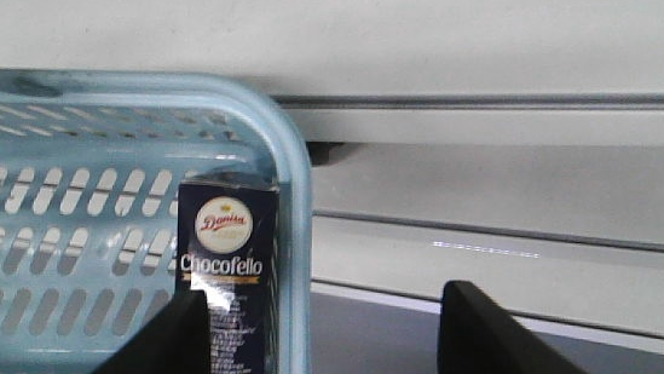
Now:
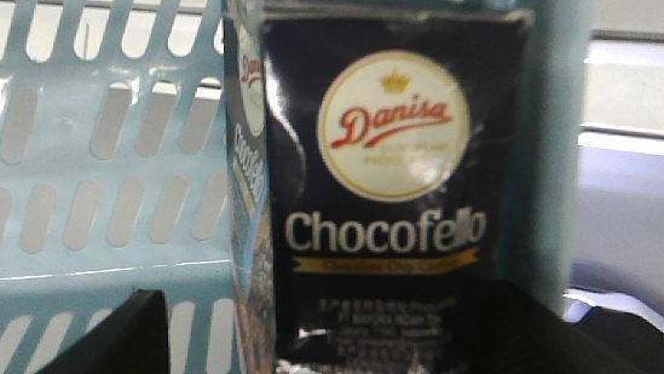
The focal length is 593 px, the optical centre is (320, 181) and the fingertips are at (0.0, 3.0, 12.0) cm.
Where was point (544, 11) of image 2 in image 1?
[290, 195]
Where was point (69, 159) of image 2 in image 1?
[99, 274]
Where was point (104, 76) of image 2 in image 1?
[129, 226]
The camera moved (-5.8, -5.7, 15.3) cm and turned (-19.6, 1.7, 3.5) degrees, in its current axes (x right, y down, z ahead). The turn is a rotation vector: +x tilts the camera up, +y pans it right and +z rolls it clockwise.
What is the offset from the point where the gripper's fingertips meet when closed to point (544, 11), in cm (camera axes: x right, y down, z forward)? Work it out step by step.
Same point in image 1: (290, 195)
Lens distortion: small
With the camera's turn undone = (290, 195) rotated by (19.6, -1.7, -3.5) degrees = (265, -12)
Disparity in x = 265 - 544 = -279 px
Pixels from centre = 265 - 320 = -55 px
Depth = (focal length * move right - pixels from centre * move ahead) / disparity = (593 * (-5.8) - (-55) * 15.3) / (-279) = (-3439.4 - (-841.5)) / (-279) = -2597.9 / (-279) = 9.3 cm
Right of the camera = (x - centre x) * depth / focal length = (544 - 320) * 9.3 / 593 = 3.5 cm
Down from the camera = (y - centre y) * depth / focal length = (11 - 181) * 9.3 / 593 = -2.7 cm
From the fingertips = (right, down, depth) - fingertips = (3.5, -2.7, 9.3) - (0.0, 3.0, 12.0) = (3.5, -5.7, -2.7) cm
Is that point where the fingertips would close? no
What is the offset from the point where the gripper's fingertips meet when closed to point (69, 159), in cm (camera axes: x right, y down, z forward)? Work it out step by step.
Same point in image 1: (99, 274)
Lens distortion: small
With the camera's turn undone = (99, 274) rotated by (19.6, -1.7, -3.5) degrees = (78, 83)
Disparity in y = 83 - 159 = -76 px
Pixels from centre = 83 - 181 = -98 px
Depth = (focal length * move down - pixels from centre * move ahead) / disparity = (593 * (-5.7) - (-98) * 15.3) / (-76) = (-3380.1 - (-1499.4)) / (-76) = -1880.7 / (-76) = 24.7 cm
Right of the camera = (x - centre x) * depth / focal length = (69 - 320) * 24.7 / 593 = -10.5 cm
Down from the camera = (y - centre y) * depth / focal length = (159 - 181) * 24.7 / 593 = -0.9 cm
From the fingertips = (right, down, depth) - fingertips = (-10.5, -0.9, 24.7) - (0.0, 3.0, 12.0) = (-10.5, -3.9, 12.7) cm
Is that point where the fingertips would close? no
